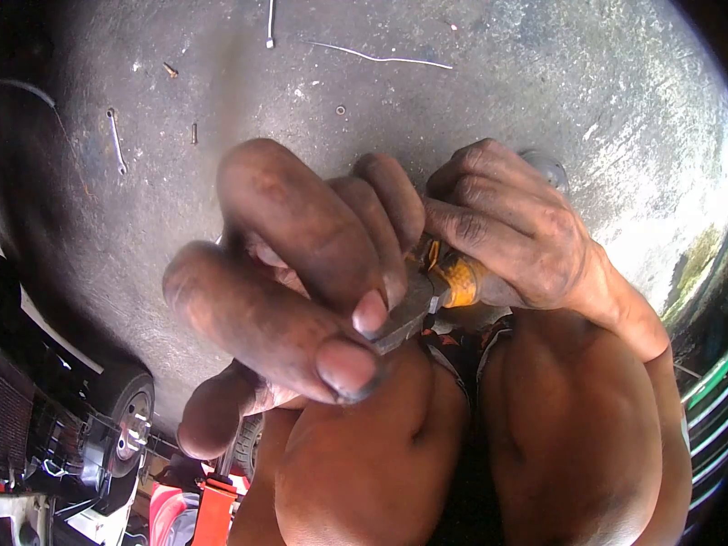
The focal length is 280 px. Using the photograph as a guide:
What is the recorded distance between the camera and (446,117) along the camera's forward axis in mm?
328

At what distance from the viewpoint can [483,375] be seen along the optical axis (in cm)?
31.6

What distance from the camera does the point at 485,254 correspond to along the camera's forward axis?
111mm

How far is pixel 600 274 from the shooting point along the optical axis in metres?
0.146

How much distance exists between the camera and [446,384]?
0.303 m

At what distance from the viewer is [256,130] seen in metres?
0.351

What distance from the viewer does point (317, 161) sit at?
38.6 centimetres

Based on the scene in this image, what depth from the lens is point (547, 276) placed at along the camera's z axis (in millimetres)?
106
